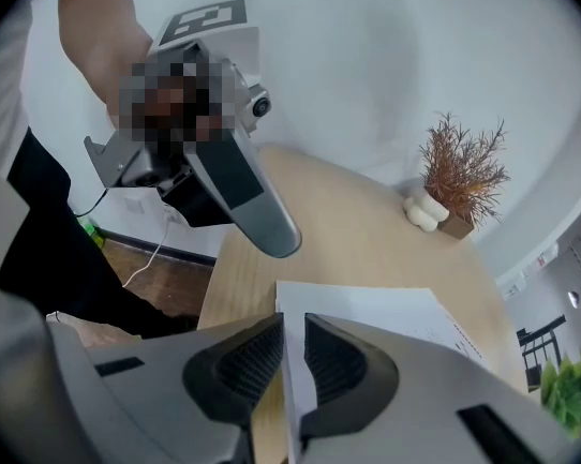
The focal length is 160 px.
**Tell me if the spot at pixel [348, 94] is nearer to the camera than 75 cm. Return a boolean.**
True

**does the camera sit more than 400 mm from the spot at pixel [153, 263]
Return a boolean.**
True

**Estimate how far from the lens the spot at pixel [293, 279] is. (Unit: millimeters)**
Its depth is about 161 mm.

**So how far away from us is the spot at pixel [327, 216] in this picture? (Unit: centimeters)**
I'd say 25.2 cm.

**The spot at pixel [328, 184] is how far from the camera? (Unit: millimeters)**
332 mm, roughly.

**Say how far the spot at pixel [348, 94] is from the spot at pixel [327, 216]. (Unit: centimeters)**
Somewhere around 32.2 cm.

